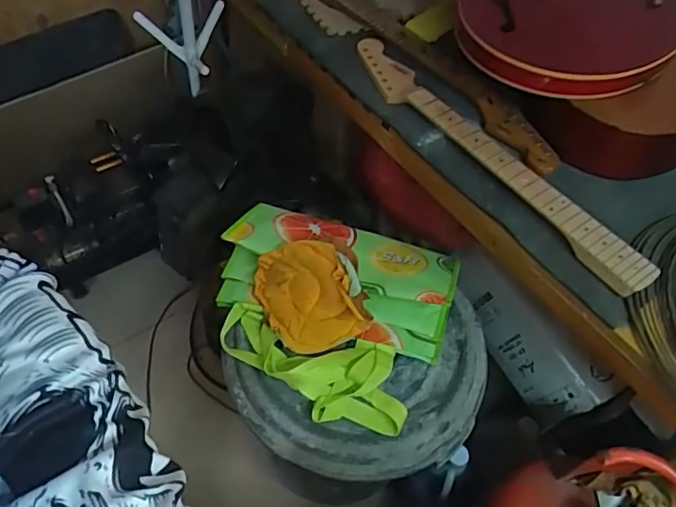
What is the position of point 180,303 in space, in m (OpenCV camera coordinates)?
(-0.432, 0.138, 1.471)

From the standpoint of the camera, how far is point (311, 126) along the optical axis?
118.0 cm

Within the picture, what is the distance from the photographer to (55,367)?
26.0 cm

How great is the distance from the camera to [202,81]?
4.209 feet

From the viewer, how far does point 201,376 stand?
1.39 meters

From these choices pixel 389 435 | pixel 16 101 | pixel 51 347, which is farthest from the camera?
pixel 16 101

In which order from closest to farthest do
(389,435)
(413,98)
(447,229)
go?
(389,435) → (413,98) → (447,229)

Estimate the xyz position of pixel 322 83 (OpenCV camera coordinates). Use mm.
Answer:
(-30, -333, 1053)

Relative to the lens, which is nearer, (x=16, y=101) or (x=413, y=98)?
(x=413, y=98)

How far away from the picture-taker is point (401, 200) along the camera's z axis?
1079 mm

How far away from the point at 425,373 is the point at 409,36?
24.36 inches

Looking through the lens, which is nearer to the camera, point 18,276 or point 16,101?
point 18,276

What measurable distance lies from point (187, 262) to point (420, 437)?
2.655 ft

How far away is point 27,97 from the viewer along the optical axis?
140.8cm

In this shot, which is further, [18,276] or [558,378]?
[558,378]

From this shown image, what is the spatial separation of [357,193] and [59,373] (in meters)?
0.99

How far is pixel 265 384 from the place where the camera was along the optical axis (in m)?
0.83

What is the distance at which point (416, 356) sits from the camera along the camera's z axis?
0.85 m

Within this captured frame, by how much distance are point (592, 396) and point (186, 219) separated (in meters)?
0.89

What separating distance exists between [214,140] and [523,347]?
0.85m

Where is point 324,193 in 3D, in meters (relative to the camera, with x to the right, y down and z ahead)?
(-0.033, -0.144, 1.293)

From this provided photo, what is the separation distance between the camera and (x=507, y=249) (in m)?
0.81

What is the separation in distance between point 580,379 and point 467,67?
1.939 feet
